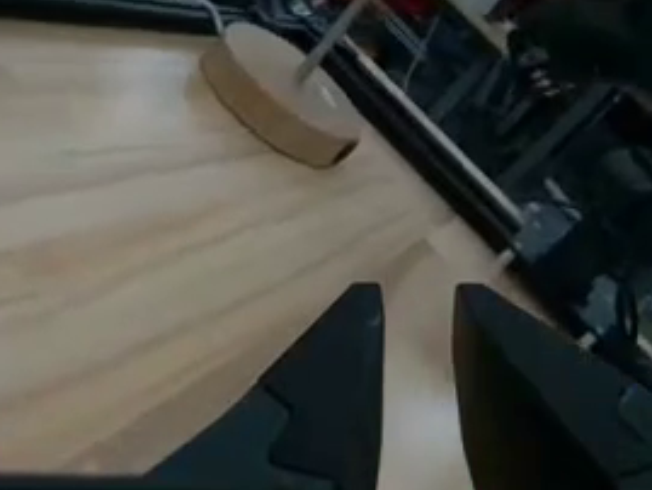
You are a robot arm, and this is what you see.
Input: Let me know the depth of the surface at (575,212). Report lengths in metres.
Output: 0.810 metres.
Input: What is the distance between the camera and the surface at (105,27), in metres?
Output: 0.545 metres.
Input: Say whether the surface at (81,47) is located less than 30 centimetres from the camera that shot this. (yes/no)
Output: No.
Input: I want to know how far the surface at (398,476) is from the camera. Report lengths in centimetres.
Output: 40.7 centimetres.
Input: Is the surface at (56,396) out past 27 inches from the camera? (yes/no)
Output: No.
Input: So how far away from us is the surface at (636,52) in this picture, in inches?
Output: 20.7 inches.
